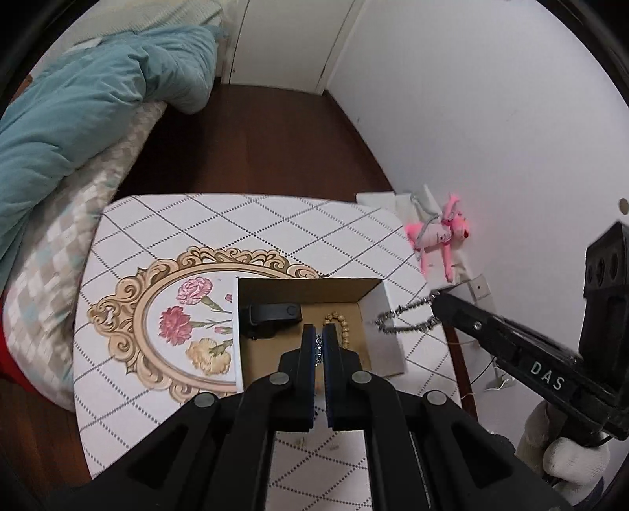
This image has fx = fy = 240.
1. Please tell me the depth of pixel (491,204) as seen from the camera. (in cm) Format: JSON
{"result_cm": 67.3}
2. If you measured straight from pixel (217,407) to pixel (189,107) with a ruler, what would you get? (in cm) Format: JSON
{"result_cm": 108.2}
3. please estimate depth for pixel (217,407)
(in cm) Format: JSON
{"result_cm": 6.8}
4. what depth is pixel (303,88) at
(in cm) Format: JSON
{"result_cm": 177.1}
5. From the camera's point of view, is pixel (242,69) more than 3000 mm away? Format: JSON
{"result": false}
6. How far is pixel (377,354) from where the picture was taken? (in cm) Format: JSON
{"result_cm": 29.3}
